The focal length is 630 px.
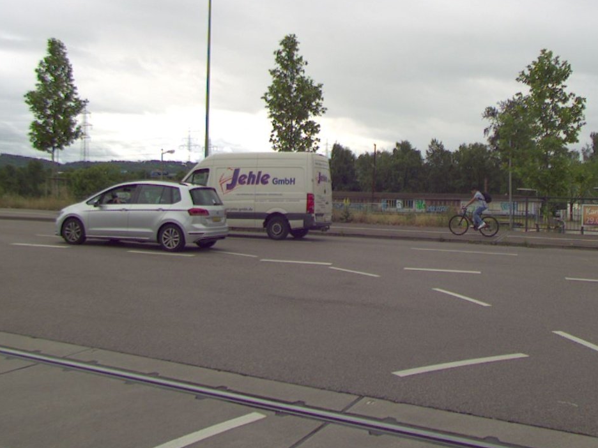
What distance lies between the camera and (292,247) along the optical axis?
1604cm

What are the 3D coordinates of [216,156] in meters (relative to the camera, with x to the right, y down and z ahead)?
(-2.59, -2.08, 20.09)

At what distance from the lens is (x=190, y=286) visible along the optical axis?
30.0 ft

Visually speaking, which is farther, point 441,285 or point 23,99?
point 23,99

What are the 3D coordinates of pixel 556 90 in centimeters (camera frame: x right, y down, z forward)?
(1000, -499, 2405)

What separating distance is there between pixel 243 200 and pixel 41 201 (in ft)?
54.3

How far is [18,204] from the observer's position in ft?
105

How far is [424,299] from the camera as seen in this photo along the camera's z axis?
8465 mm

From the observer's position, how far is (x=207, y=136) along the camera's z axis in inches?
1130

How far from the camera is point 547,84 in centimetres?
2443

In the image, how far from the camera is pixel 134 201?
14818 millimetres

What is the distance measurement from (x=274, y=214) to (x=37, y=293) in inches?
451

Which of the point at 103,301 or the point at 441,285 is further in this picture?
the point at 441,285

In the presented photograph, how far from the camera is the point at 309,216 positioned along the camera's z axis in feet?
61.7

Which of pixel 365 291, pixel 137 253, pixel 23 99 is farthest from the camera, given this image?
pixel 23 99

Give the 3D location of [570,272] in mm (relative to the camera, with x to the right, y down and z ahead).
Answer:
(5282, 910, 12111)

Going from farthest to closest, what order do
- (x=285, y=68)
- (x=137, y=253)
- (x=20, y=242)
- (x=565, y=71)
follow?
(x=285, y=68) → (x=565, y=71) → (x=20, y=242) → (x=137, y=253)

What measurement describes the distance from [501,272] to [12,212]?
22.8 metres

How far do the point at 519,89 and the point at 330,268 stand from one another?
16323 millimetres

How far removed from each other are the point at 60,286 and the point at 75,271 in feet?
5.04

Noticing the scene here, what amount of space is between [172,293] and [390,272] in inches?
176

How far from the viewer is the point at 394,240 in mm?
19442

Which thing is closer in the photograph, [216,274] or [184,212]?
[216,274]
